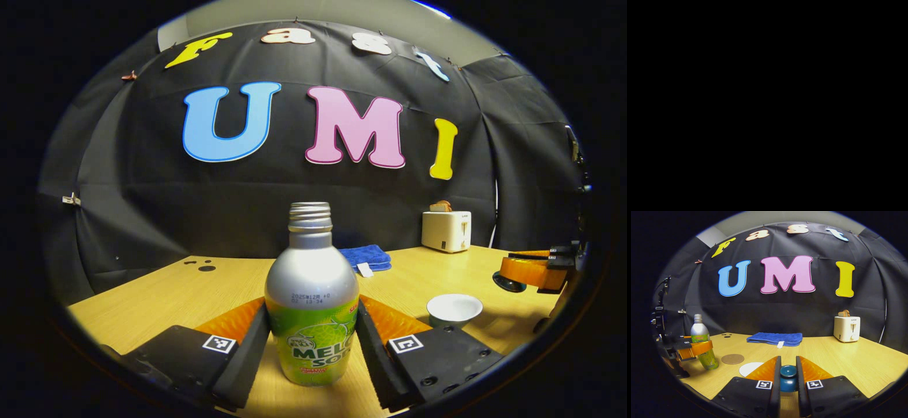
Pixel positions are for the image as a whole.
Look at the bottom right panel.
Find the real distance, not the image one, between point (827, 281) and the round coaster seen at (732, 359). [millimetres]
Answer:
730mm.
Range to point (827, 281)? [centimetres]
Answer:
49.7cm.
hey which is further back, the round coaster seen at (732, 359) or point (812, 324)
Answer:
Point (812, 324).
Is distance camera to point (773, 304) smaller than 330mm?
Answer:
No.
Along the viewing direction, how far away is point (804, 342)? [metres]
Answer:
0.515m.
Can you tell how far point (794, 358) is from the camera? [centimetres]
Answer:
31.8cm.
